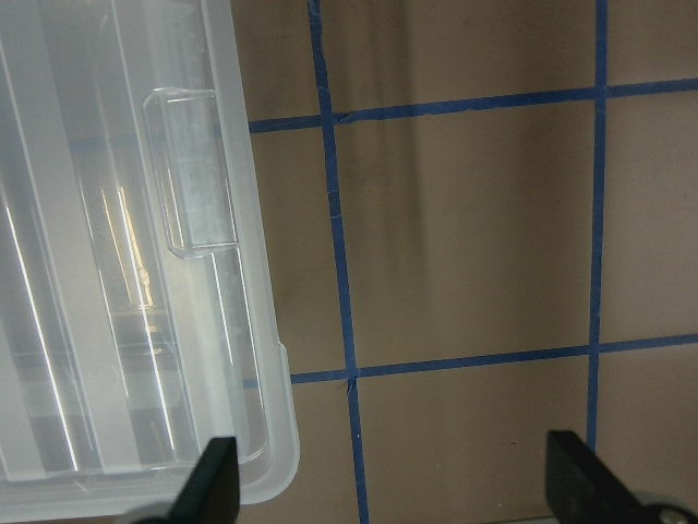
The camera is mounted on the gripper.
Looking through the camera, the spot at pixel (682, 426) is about 520 millimeters away.
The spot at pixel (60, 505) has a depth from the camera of 346 millimeters.
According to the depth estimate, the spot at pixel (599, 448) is 524 millimeters from the camera.
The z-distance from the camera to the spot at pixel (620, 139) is 448 millimeters.
